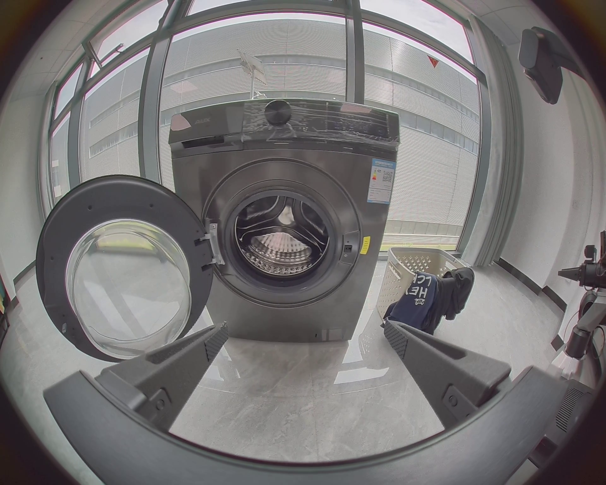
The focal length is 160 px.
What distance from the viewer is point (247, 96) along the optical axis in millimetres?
832

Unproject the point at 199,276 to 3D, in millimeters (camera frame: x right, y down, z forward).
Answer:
(-282, 94, 399)

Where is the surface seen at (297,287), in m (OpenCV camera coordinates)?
(-0.017, 0.144, 0.511)

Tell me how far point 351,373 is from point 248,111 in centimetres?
89.1

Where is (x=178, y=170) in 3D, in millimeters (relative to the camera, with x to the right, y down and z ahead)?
(-327, -191, 348)

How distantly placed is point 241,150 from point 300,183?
0.522ft

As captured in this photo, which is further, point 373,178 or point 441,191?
point 441,191

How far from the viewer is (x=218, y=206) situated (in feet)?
1.313

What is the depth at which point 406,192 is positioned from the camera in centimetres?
119.2

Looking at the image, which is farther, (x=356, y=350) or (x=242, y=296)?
(x=356, y=350)

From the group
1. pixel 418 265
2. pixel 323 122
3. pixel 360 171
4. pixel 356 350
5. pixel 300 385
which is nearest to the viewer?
pixel 323 122

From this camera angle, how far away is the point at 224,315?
0.567 meters

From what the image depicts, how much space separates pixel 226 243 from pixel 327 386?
606mm

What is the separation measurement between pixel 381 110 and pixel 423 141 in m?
1.168

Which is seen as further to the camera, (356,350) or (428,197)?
(428,197)

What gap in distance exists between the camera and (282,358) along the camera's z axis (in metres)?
0.579

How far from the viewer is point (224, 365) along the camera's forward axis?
1.700ft

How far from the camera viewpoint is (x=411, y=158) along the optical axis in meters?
1.073

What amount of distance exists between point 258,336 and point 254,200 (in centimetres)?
54.9

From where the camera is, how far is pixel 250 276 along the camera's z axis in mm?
499

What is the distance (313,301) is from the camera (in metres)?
0.533

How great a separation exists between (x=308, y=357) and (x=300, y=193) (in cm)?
62.3

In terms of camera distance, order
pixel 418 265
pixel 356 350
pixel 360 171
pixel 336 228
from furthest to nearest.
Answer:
pixel 418 265, pixel 356 350, pixel 336 228, pixel 360 171
